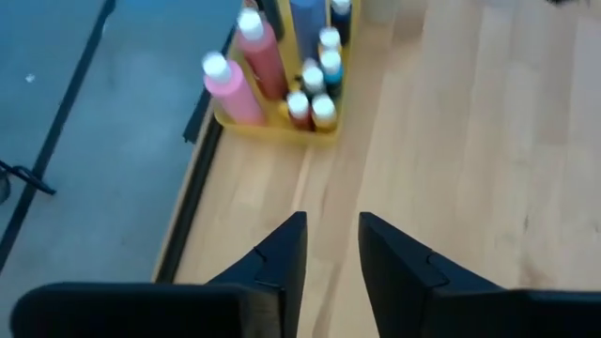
In the picture, if the small yellow bottle at x=322, y=104 slid a little to the left, would the sideways gap between the small yellow bottle at x=322, y=104 and the tall pink bottle at x=226, y=84 widen?
Answer: no
If the tall pink bottle at x=226, y=84 stays put and the small yellow bottle at x=322, y=104 is nudged sideways toward it, is the small yellow bottle at x=322, y=104 nudged right or left?
Answer: left
